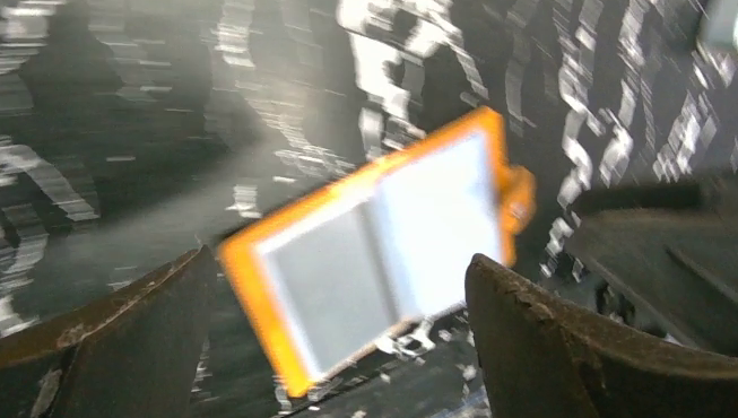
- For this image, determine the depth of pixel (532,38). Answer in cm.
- 26.4 cm.
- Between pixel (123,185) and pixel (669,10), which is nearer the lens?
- Pixel (123,185).
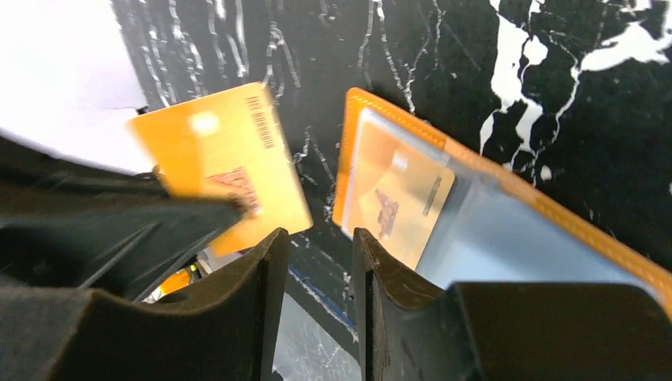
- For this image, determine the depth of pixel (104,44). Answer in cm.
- 52.2 cm.
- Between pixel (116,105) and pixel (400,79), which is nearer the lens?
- Pixel (400,79).
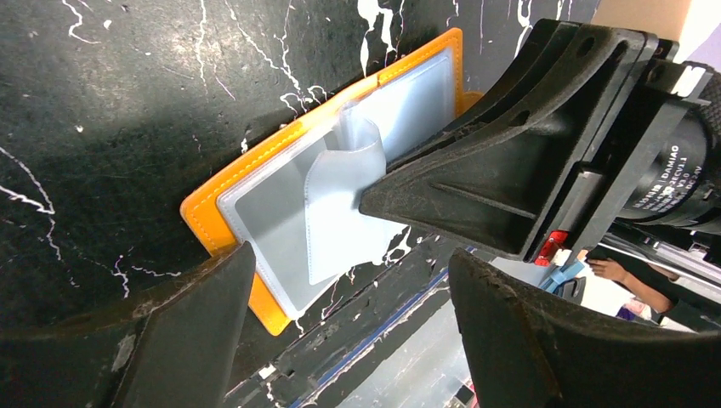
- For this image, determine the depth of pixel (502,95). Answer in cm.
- 17.0 cm.
